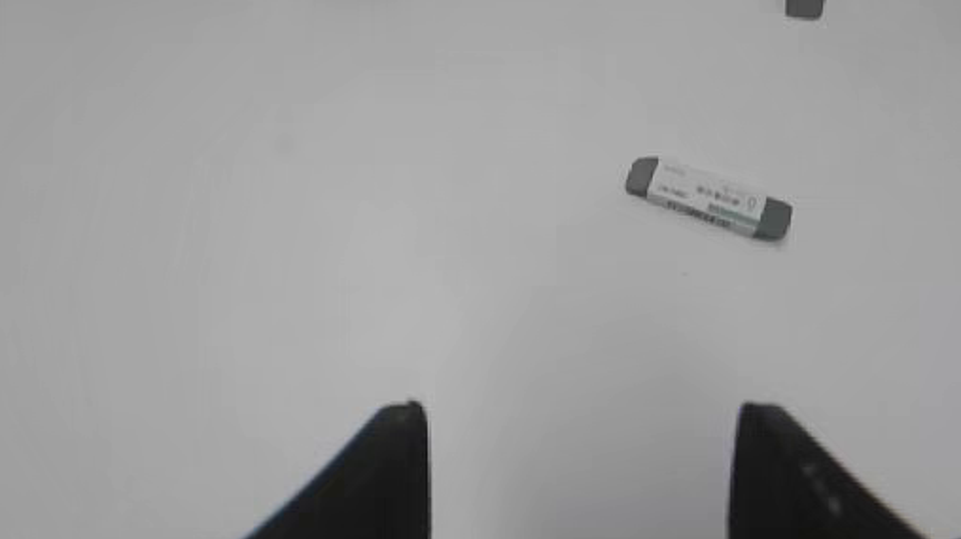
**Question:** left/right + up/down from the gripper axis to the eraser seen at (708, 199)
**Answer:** 5.5 cm to the right; 4.6 cm down.

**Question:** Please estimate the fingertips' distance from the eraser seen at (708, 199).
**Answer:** 25.4 cm.

